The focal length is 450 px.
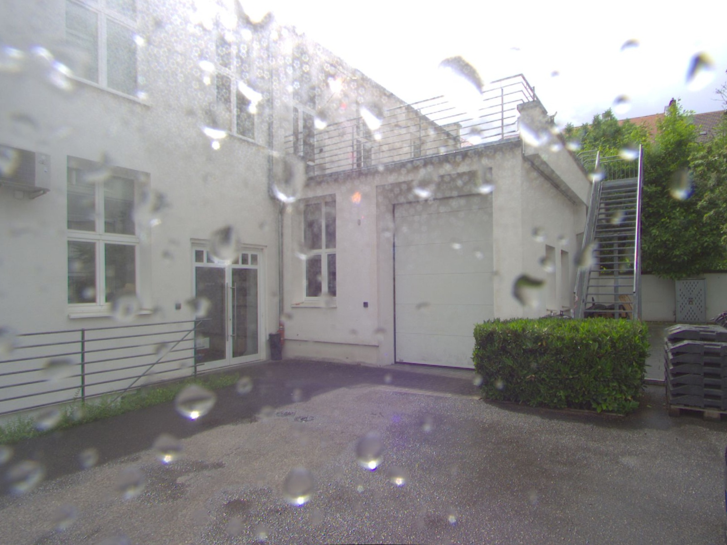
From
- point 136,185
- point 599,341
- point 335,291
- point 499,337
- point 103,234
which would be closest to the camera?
point 599,341

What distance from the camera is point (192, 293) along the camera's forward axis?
8.84 meters

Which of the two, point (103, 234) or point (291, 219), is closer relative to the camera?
point (103, 234)

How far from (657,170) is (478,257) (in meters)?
11.7

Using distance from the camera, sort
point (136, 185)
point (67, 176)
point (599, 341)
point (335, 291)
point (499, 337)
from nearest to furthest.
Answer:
point (599, 341)
point (499, 337)
point (67, 176)
point (136, 185)
point (335, 291)

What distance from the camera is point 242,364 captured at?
388 inches

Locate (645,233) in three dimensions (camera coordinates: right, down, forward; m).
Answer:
(10.13, -1.33, 15.88)

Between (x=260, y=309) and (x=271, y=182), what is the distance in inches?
113

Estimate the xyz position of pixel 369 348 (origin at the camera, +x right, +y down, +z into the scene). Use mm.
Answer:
(118, 1533, 9352)

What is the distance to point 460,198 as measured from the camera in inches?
354

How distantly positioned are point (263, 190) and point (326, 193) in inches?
61.7

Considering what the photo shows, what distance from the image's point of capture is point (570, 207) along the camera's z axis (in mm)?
11485

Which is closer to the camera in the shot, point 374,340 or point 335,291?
point 374,340

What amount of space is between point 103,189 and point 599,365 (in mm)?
8141

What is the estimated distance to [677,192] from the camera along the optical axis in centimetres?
1545

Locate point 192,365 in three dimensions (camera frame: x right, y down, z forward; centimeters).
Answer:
(-335, 175, 874)

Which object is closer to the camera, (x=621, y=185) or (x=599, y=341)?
(x=599, y=341)

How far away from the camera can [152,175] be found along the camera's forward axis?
27.0 feet

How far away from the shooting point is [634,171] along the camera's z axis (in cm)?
1649

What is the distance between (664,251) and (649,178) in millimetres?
2797

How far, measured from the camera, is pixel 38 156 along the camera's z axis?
20.9 feet

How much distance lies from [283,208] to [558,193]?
6.38 m

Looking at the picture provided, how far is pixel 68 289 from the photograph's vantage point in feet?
22.9
